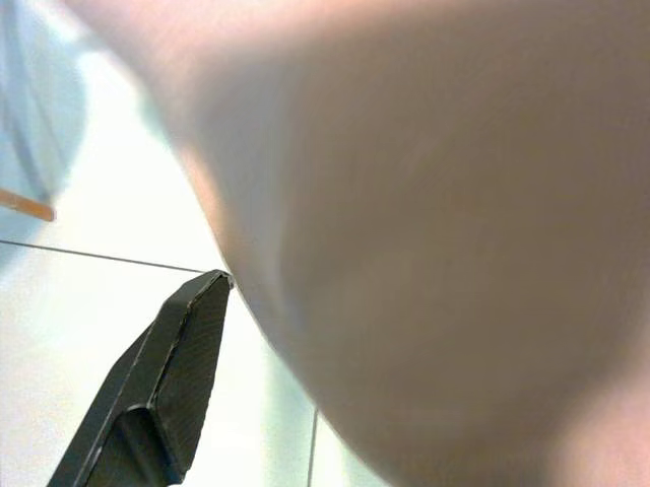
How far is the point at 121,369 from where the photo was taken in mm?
90

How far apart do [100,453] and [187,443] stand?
2.8 cm

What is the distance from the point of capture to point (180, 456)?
3.31 inches

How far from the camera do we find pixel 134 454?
0.076 meters

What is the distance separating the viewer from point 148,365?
71 mm

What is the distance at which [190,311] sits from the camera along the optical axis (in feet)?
0.270

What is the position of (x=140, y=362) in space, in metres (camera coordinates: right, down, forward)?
(-0.032, 0.021, 0.072)

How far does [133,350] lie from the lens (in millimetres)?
95

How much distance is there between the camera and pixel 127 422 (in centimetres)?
6.9

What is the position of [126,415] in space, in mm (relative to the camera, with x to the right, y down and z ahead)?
(-33, 29, 68)

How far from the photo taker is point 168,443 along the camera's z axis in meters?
0.083

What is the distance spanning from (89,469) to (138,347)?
0.037 m

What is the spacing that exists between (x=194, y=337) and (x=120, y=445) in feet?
0.074

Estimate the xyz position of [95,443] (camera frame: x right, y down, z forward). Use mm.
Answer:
(-35, 30, 62)

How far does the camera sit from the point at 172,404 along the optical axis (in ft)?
0.250
